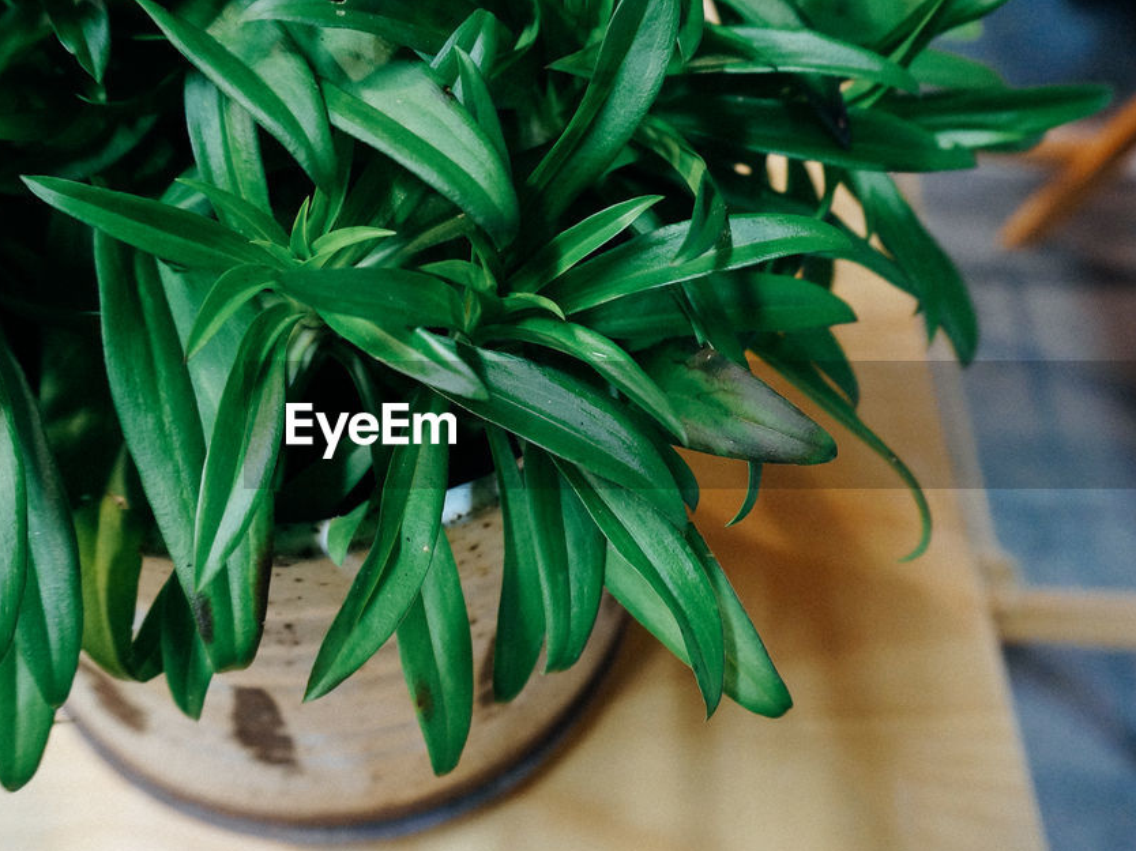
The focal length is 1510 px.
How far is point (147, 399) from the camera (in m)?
0.294
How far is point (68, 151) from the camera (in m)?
0.312
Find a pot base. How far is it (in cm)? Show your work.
Pixel: (387, 816)
Opposite edges: (120, 774), (575, 733)
Apparent span = sqrt((575 - 120)^2 + (774 - 733)^2) = 457 px
Actual span ≈ 12.9 cm
Distance = focal length * actual span / apparent span = 1510 * 12.9 / 457 = 42.6 cm
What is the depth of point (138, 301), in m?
0.300
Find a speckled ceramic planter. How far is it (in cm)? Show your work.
Pixel: (338, 729)
Opposite edges: (98, 749), (600, 671)
Apparent span = sqrt((600 - 98)^2 + (749 - 671)^2) = 508 px
Actual span ≈ 13.3 cm
Distance = focal length * actual span / apparent span = 1510 * 13.3 / 508 = 39.5 cm
